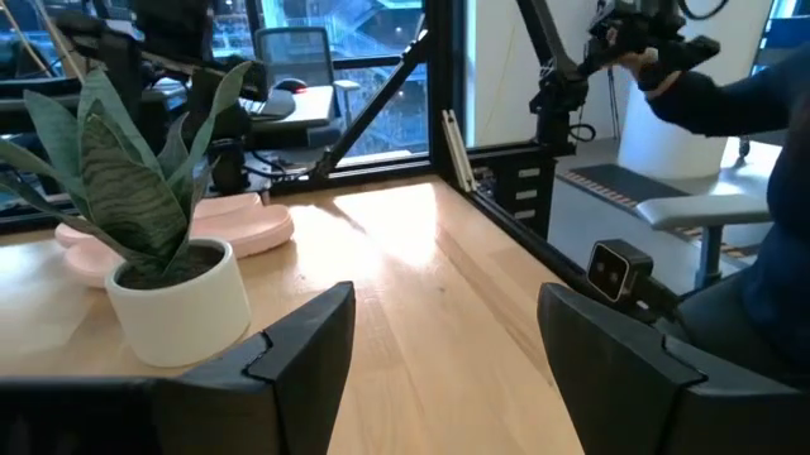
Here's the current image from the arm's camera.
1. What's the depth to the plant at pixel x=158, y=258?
325 mm.
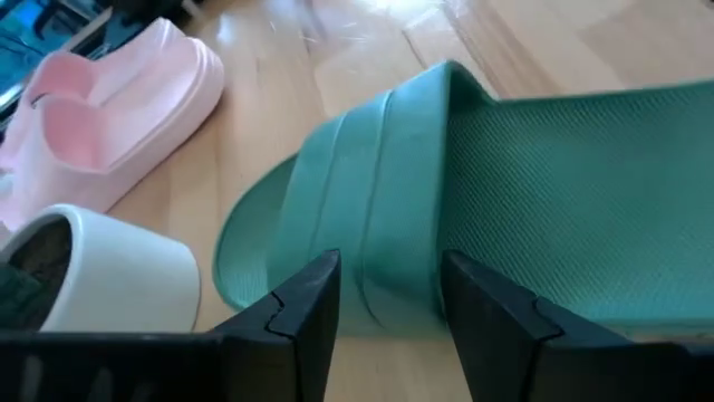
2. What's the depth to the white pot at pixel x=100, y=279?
177 mm.
